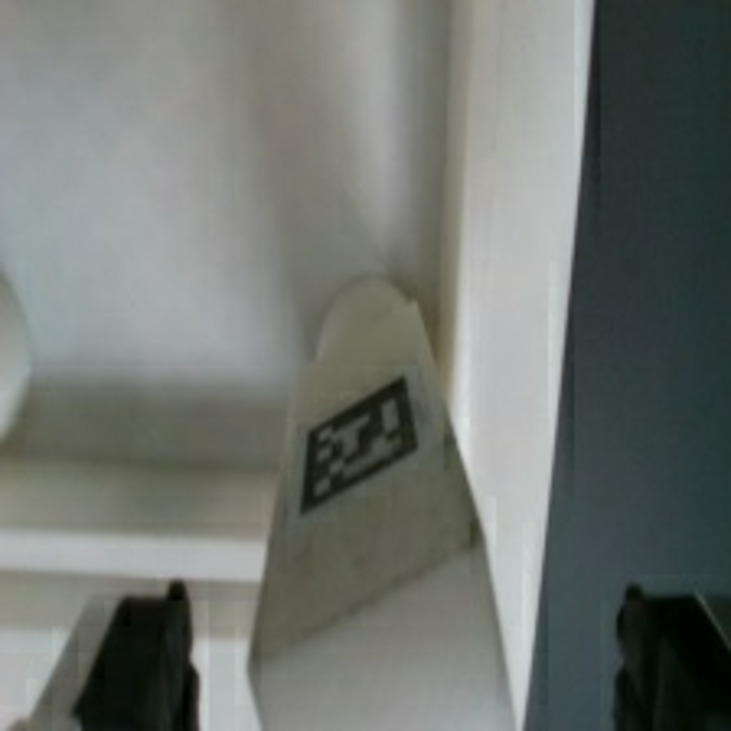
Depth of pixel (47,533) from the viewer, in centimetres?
About 13.4 centimeters from the camera.
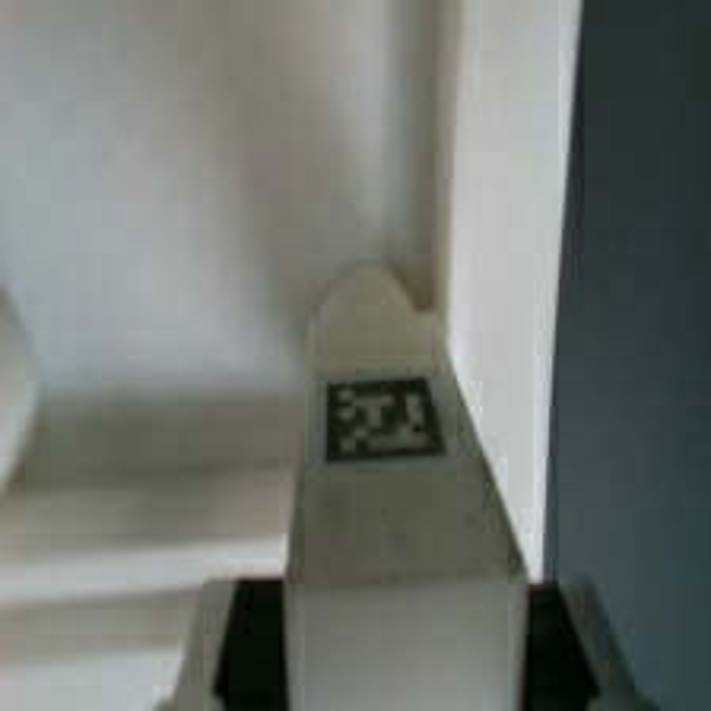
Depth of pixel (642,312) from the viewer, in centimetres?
About 15.8 centimeters from the camera.
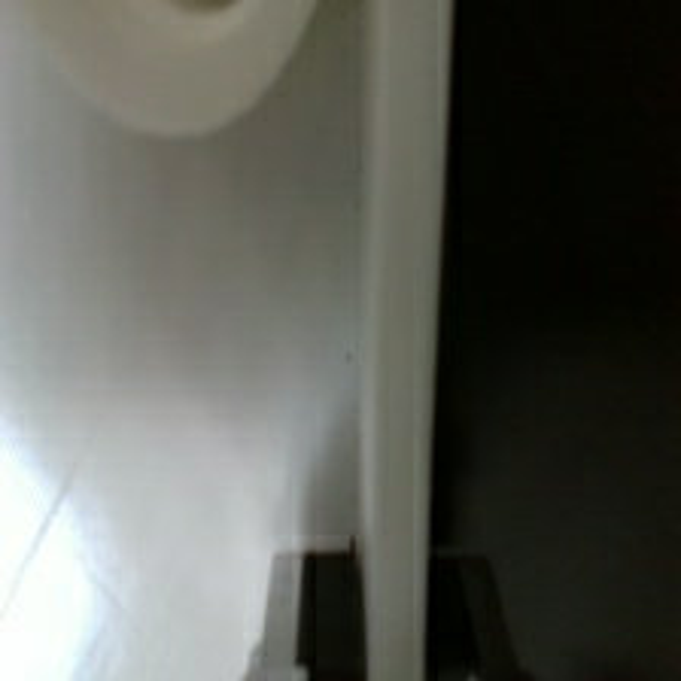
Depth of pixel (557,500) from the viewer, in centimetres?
About 10.4 centimeters from the camera.
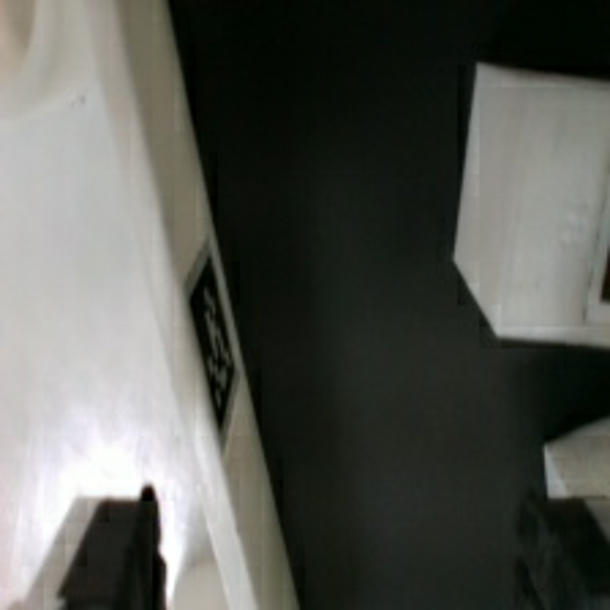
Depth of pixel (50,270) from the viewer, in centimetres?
About 12.0 centimeters from the camera.
